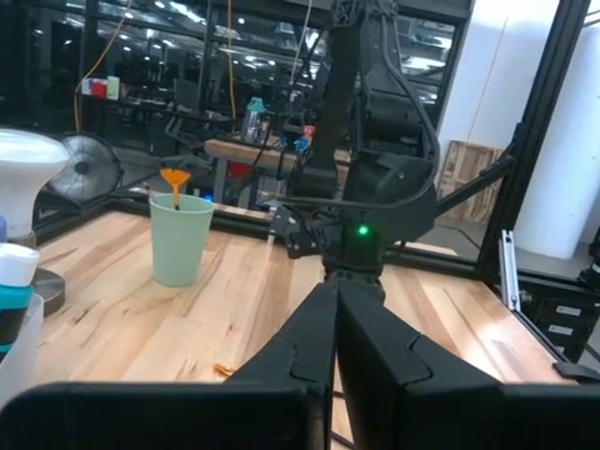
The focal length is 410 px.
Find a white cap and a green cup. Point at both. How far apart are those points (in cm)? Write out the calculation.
White cap: at (10, 268), depth: about 25.4 cm
Green cup: at (180, 226), depth: about 49.5 cm
Offset in the image plane: about 4.4 cm
Depth offset = 49.5 - 25.4 = 24.1 cm
Distance = sqrt(offset in the image plane^2 + depth offset^2) = sqrt(4.4^2 + 24.1^2) = 24.5 cm
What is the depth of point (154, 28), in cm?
379.7
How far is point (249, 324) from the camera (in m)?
0.47
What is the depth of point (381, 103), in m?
0.41
